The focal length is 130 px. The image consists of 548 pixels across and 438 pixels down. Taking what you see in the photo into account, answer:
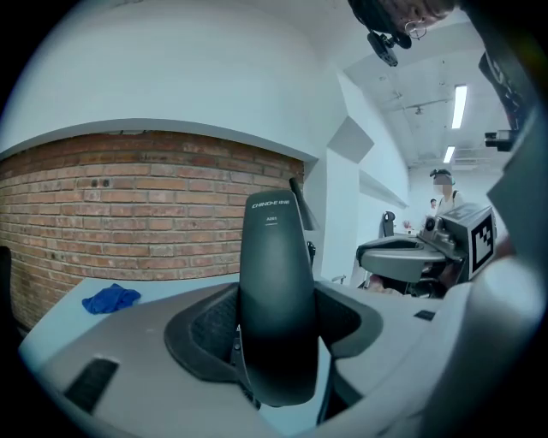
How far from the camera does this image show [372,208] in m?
1.769

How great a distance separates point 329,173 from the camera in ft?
2.298

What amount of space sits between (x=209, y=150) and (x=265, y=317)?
67.6 cm

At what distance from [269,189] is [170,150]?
20.85 inches

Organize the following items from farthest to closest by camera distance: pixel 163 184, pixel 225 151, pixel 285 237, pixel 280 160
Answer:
pixel 280 160 → pixel 225 151 → pixel 163 184 → pixel 285 237

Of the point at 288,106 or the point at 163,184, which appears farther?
the point at 288,106

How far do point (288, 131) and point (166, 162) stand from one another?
0.601 metres

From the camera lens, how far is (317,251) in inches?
29.70

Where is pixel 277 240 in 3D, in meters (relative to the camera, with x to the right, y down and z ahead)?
(0.002, 0.017, 0.094)

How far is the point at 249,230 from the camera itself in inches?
4.01

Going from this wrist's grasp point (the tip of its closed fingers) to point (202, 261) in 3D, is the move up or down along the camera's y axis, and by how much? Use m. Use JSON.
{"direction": "down", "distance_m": 0.155}

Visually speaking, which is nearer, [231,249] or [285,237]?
[285,237]

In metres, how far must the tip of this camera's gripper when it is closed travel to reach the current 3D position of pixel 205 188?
0.577

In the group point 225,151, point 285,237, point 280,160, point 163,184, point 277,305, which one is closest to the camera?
point 277,305

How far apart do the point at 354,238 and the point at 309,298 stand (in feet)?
3.363

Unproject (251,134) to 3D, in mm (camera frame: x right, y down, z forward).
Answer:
(-101, -365, 502)

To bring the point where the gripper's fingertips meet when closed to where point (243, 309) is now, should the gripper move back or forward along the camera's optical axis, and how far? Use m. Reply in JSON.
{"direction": "back", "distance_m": 0.031}

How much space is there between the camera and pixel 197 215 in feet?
1.762

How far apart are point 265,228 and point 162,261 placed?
0.646 m

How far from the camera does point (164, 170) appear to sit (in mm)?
444

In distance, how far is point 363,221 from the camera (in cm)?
161.0

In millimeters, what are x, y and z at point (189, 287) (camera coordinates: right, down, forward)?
(-368, 303, 462)

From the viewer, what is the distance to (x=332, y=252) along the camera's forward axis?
76.7 cm

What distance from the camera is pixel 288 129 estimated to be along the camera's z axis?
59.8 cm

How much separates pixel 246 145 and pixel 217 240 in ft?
1.696

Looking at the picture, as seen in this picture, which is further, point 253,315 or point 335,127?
point 335,127

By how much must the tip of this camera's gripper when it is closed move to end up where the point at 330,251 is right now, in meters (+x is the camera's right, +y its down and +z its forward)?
(0.344, 0.158, 0.645)
